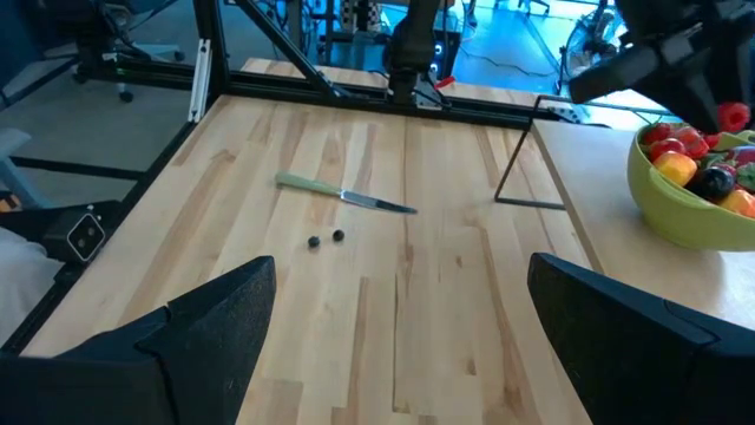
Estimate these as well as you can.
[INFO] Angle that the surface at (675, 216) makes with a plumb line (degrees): 32 deg
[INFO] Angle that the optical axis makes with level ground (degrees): 44 deg
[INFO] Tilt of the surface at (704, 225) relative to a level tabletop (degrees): 68 deg
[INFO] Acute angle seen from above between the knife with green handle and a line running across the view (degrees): 14 deg
